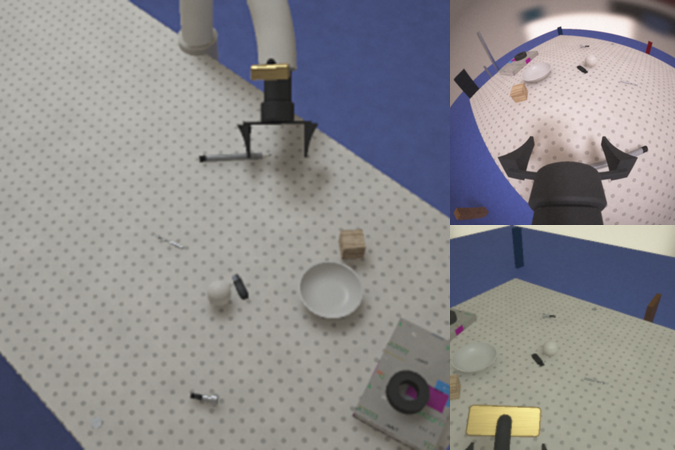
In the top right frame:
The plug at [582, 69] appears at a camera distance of 32 centimetres.
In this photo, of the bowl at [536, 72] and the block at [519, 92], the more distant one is the bowl.
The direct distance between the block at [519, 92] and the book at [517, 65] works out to 22 centimetres.
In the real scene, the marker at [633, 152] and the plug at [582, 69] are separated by 28 centimetres, point to point.
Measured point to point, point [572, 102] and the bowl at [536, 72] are 20 centimetres apart.
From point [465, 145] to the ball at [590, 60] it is 241 centimetres.
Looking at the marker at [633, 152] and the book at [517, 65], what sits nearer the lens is the marker.
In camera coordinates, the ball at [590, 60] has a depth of 30 centimetres.
